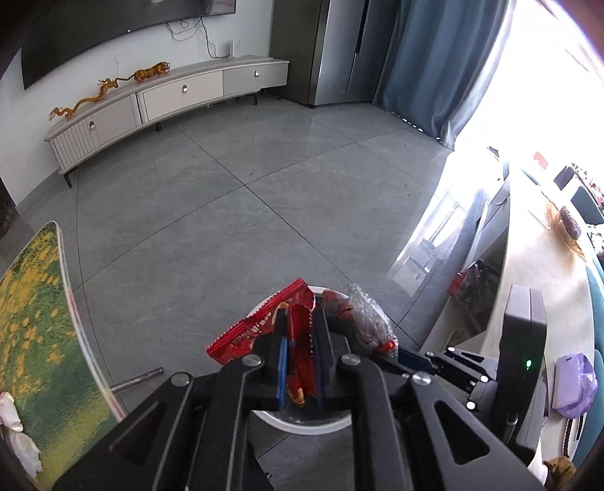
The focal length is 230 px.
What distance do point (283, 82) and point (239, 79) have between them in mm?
429

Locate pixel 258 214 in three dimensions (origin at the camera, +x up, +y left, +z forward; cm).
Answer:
(15.0, 15.1, 85.7)

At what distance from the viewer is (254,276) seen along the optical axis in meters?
0.704

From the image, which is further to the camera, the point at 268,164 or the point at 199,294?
the point at 268,164

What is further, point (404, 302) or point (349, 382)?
point (404, 302)

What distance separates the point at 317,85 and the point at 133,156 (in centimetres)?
139.0

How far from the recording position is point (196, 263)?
27.69 inches

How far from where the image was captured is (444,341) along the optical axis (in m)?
0.509

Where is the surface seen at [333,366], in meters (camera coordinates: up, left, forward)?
(-0.039, -0.012, 0.074)

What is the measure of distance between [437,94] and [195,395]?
2.295 m

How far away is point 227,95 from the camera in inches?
52.28

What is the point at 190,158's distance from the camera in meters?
1.046

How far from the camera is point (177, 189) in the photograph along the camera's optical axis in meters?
0.900

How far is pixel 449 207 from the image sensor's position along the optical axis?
3.542ft

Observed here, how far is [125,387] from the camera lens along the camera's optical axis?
0.426 m

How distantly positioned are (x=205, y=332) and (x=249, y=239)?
34.9 cm

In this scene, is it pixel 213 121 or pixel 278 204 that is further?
pixel 213 121
